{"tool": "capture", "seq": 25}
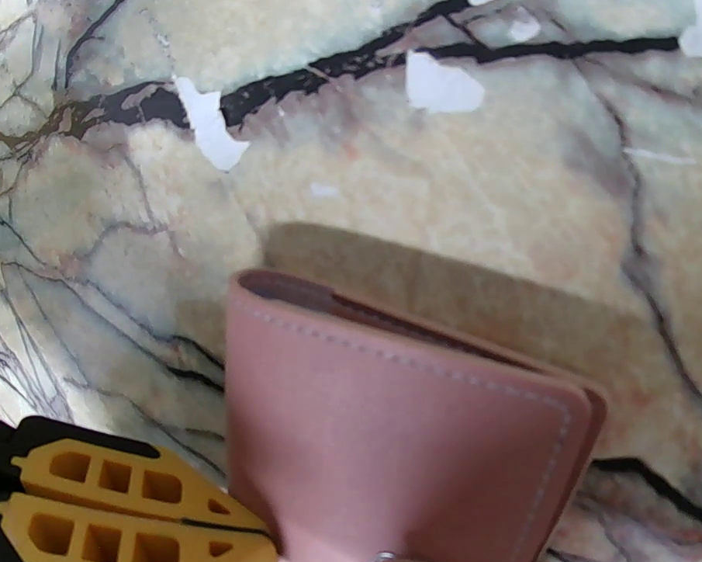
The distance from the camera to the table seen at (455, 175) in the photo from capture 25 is 8.9 cm.
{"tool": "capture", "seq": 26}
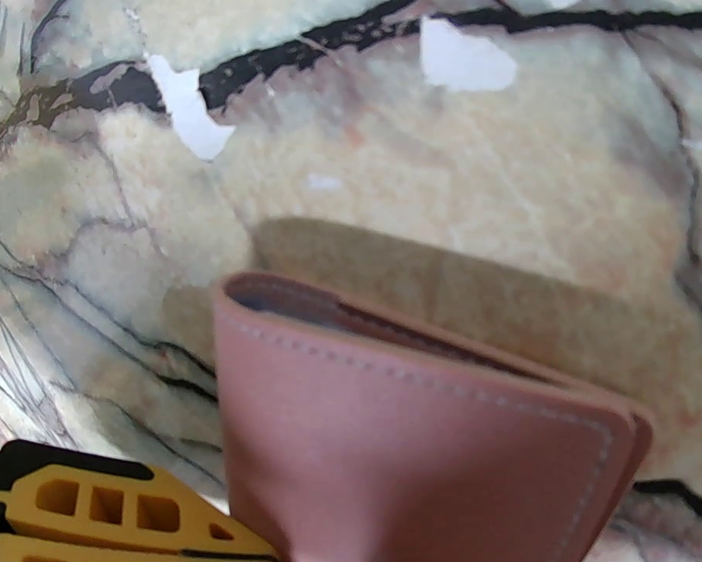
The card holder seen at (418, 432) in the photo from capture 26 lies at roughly 7.4 cm from the camera.
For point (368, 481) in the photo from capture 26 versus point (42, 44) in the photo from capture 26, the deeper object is point (42, 44) in the photo from capture 26.
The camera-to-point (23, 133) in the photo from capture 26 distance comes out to 13.6 cm.
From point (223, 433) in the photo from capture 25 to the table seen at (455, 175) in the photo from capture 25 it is 9.4 cm.
